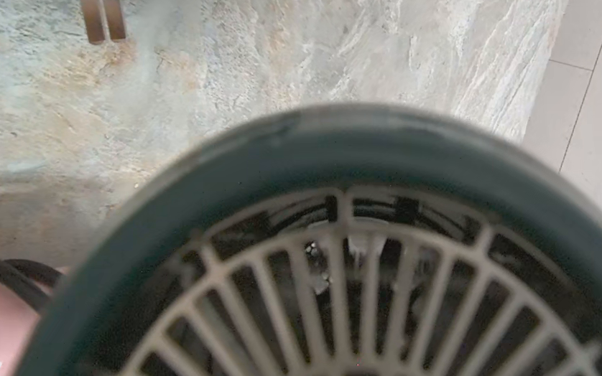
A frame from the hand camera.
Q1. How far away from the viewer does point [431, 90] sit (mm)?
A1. around 359 mm

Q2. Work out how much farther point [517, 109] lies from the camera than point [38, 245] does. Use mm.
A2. around 320 mm

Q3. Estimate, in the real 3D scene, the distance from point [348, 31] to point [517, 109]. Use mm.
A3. around 330 mm

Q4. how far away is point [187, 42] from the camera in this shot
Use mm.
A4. around 203 mm

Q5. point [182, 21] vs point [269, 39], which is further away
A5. point [269, 39]

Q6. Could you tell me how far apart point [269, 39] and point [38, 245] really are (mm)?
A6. around 122 mm

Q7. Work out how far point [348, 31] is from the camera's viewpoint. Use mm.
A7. around 268 mm

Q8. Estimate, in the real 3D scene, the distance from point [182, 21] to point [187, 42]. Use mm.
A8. around 9 mm

